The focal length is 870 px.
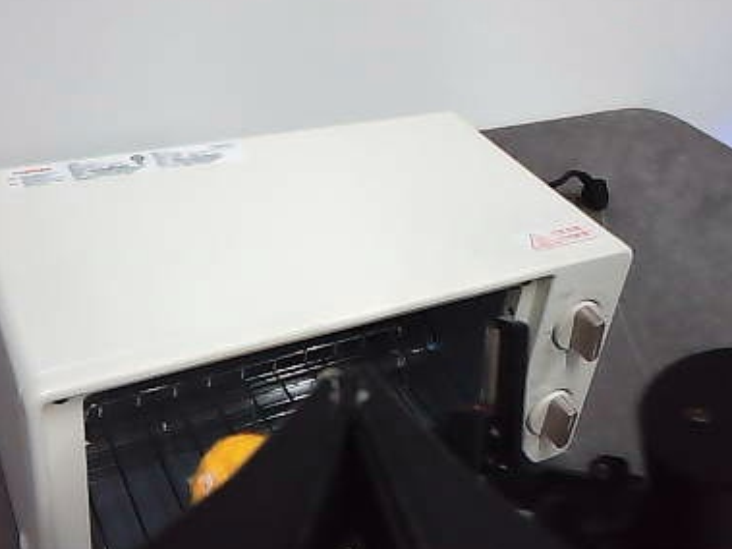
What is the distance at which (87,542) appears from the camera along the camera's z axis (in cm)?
45.6

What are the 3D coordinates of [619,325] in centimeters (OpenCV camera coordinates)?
(22.4, 4.5, 78.7)

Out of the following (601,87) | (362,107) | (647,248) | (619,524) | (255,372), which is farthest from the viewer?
(601,87)

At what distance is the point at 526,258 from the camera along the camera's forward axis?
509 millimetres

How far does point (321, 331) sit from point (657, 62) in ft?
2.92

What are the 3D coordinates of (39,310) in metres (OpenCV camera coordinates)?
(-0.155, 0.017, 0.417)

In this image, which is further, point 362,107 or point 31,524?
point 362,107

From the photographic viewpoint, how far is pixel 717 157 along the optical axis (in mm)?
1084

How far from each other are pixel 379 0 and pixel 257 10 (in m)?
0.14

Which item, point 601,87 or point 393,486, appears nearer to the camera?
point 393,486

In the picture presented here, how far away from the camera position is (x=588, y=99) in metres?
1.15

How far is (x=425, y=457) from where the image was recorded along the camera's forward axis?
101mm

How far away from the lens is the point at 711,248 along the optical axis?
910 mm

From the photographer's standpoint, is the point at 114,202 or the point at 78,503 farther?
the point at 114,202

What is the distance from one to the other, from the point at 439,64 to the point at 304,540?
3.143ft

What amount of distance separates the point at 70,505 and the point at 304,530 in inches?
15.05

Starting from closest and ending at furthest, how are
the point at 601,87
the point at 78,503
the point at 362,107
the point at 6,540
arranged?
the point at 78,503 < the point at 6,540 < the point at 362,107 < the point at 601,87

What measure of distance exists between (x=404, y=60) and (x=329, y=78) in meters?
0.09

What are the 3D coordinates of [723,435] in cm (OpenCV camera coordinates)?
(10.8, 4.8, 27.2)

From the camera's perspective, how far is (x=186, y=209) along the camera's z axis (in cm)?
50.7

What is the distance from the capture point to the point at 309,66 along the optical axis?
0.93 metres

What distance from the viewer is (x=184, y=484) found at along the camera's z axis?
0.55 meters

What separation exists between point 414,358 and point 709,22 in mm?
794
